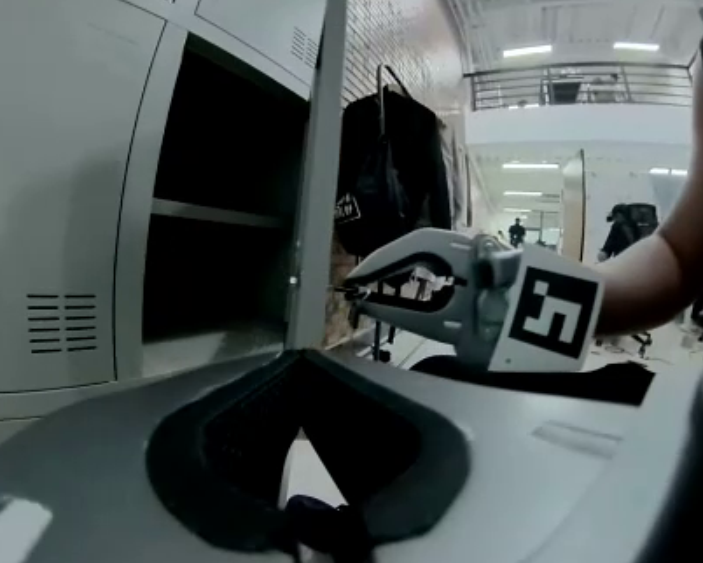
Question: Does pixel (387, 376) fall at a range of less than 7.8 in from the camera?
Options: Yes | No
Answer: Yes

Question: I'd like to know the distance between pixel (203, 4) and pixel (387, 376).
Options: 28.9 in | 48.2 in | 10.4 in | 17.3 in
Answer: 17.3 in

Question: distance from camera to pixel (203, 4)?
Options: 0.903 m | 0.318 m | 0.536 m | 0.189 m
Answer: 0.189 m

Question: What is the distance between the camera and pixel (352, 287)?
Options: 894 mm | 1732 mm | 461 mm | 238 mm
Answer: 238 mm

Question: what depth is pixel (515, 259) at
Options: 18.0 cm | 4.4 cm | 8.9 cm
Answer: 18.0 cm

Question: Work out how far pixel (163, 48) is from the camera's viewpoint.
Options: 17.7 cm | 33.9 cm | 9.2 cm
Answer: 17.7 cm

